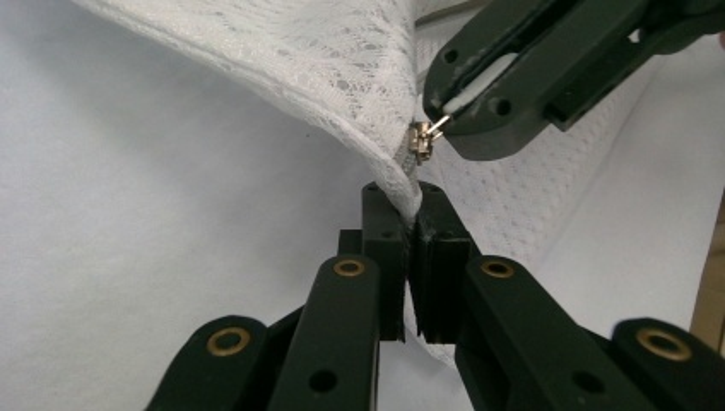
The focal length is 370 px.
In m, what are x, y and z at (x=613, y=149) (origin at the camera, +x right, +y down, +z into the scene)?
(0.126, -0.027, 0.183)

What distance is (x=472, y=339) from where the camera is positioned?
67mm

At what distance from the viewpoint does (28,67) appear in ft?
0.333

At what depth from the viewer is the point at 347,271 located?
2.85 inches

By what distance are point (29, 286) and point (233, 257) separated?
0.047 metres

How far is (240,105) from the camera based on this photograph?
0.390 feet

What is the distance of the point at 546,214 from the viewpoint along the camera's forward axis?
0.154m

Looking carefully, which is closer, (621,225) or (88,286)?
(88,286)

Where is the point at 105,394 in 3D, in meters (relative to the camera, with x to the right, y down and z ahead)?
(-0.062, 0.046, 0.089)

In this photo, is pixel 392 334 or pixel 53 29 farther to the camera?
pixel 53 29

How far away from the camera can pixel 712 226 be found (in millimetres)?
195

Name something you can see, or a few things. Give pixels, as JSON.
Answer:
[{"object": "small metal zipper slider", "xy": [423, 139]}]

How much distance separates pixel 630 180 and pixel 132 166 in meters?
0.212

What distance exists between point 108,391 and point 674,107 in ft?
0.949

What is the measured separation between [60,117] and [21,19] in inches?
1.21

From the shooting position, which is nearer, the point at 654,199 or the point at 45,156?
the point at 45,156

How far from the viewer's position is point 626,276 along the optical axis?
0.164 metres

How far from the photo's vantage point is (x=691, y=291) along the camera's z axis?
176 mm
